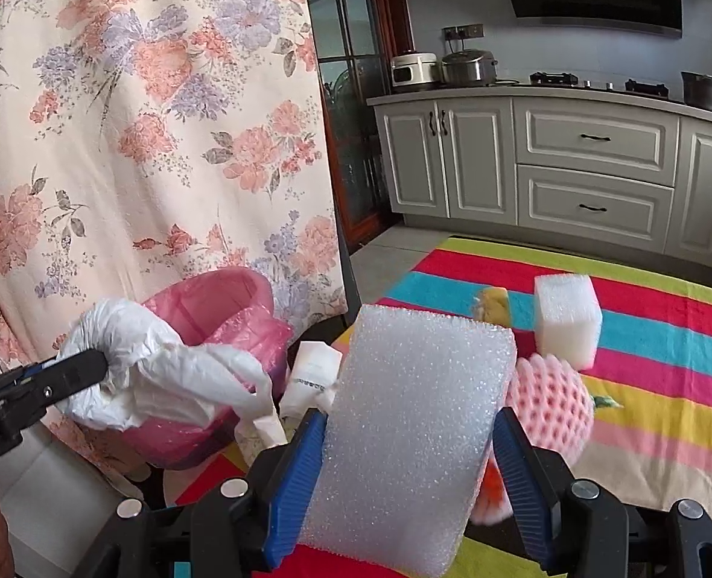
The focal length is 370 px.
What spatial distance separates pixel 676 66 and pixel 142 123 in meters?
2.19

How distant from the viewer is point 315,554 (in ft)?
0.69

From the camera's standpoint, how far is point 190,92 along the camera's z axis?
476mm

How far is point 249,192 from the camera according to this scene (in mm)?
600

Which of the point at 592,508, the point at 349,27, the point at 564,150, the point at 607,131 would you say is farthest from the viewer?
the point at 349,27

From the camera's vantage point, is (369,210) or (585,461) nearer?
(585,461)

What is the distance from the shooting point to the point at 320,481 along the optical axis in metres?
0.11

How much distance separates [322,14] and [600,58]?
1529 mm

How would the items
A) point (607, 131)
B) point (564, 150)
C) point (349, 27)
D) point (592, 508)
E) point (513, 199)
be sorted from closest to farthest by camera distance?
1. point (592, 508)
2. point (607, 131)
3. point (564, 150)
4. point (513, 199)
5. point (349, 27)

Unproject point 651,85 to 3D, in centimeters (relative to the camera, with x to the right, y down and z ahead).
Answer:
(126.1, -98.2, 108.5)

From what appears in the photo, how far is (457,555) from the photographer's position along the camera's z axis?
18.5 centimetres

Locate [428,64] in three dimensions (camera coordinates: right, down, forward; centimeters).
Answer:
(34.9, -125.8, 176.5)

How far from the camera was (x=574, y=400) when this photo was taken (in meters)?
0.18

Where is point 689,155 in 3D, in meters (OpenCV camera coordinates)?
(1.303, -0.600, 0.971)

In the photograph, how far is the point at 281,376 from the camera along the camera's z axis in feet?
1.21

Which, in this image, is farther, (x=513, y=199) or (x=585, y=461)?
(x=513, y=199)

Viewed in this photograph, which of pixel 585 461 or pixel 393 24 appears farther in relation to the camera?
pixel 393 24

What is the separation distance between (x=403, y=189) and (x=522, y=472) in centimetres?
208.6

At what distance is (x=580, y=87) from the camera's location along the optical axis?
1.23 meters

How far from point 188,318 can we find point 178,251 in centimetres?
9.7

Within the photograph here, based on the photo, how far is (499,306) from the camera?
0.31 m

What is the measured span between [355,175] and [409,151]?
431mm

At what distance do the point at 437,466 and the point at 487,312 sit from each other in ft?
0.77
